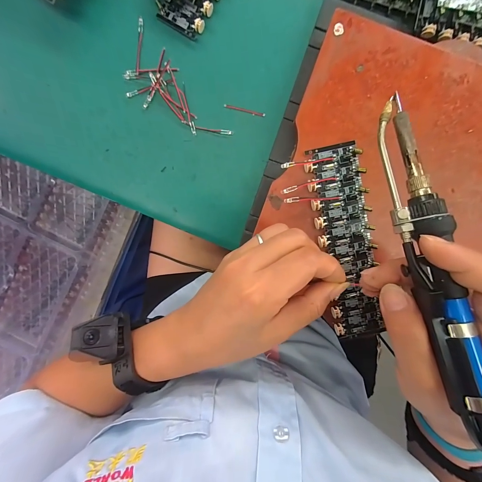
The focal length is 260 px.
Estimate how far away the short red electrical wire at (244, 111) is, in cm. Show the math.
Endpoints: (223, 106), (265, 115)
Actual span ≈ 4.0 cm
Span in the image = √((265 − 223)² + (115 − 106)²) = 43 px
Distance from the camera = focal length × actual span / span in the image = 260 × 4.0 / 43 = 24.2 cm
